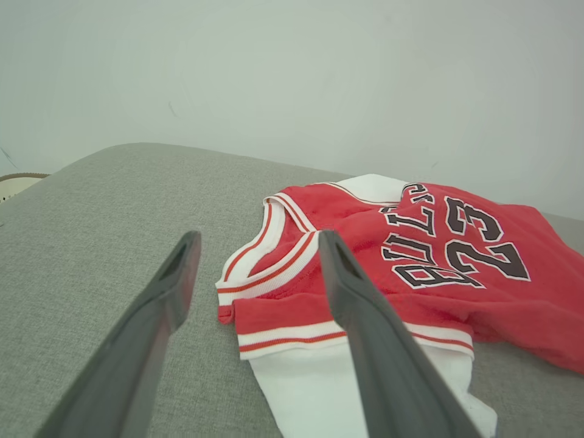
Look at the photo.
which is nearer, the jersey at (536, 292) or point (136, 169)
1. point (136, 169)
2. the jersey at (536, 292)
2.
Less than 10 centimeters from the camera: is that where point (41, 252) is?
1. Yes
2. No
2.
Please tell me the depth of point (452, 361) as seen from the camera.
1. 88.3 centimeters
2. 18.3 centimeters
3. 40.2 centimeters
2.
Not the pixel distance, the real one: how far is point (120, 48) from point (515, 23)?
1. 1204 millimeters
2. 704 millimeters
2.
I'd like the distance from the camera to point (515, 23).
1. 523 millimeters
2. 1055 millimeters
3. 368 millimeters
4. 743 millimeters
1.
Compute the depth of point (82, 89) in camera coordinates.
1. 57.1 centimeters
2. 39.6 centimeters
1.
